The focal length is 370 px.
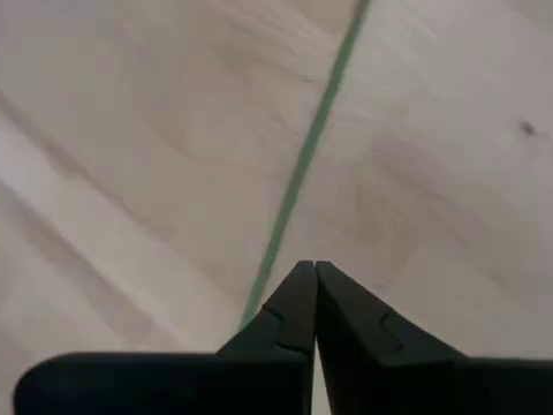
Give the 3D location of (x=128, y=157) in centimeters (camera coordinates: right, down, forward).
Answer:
(-8.6, -2.9, 21.7)

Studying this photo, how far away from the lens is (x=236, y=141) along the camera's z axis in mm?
195

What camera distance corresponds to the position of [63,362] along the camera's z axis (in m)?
0.03

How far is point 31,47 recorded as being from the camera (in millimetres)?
229

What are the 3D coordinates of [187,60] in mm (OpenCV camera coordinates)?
(-47, -78, 198)

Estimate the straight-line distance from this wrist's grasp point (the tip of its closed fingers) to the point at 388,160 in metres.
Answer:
0.09

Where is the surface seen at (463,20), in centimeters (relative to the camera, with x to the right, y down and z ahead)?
(7.9, -7.9, 15.6)

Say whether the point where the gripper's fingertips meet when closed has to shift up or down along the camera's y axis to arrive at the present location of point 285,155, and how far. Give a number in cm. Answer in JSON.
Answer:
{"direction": "up", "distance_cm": 4.5}

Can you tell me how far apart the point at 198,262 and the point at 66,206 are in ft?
0.32

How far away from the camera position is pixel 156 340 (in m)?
0.23

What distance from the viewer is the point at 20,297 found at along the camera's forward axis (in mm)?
259

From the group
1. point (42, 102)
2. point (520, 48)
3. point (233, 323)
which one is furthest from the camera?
point (42, 102)

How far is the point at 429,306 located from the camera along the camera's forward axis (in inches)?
6.86

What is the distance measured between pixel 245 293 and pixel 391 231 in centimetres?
8.4

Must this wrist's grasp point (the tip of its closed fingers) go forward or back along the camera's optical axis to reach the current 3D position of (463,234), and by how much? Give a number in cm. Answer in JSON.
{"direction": "forward", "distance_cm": 5.7}

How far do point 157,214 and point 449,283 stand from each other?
159mm

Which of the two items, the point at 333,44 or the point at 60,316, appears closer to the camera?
the point at 333,44

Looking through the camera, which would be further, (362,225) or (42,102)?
(42,102)

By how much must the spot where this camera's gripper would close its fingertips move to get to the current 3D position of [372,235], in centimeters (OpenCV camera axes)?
(3.4, -0.6, 7.0)

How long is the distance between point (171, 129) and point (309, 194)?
0.09 meters

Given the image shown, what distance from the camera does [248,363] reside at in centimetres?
3.4

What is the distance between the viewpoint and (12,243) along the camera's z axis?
255 millimetres

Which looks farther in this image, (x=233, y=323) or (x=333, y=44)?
(x=233, y=323)

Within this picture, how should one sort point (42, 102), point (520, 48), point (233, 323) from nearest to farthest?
1. point (520, 48)
2. point (233, 323)
3. point (42, 102)

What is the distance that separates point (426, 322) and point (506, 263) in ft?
0.15

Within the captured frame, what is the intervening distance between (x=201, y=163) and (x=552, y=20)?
169 mm

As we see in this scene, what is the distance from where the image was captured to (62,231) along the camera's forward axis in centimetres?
23.9
